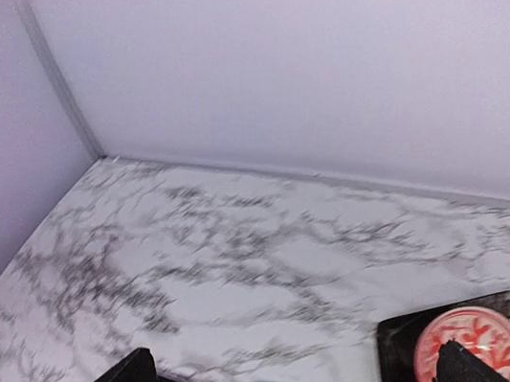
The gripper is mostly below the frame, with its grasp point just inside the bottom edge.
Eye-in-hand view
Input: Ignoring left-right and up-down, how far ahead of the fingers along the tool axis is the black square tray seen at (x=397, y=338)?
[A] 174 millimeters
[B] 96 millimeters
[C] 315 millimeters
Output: A
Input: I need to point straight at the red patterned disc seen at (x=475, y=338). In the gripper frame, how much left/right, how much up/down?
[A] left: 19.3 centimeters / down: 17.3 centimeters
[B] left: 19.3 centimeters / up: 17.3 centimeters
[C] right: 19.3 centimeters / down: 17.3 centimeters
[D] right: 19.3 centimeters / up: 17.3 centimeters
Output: C
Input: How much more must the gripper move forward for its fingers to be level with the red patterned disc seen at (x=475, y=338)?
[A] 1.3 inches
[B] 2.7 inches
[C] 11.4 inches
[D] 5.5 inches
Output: D
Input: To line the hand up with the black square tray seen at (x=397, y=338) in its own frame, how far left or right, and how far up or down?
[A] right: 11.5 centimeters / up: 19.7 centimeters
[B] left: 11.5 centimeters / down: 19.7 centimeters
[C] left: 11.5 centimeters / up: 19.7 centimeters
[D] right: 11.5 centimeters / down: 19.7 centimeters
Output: D
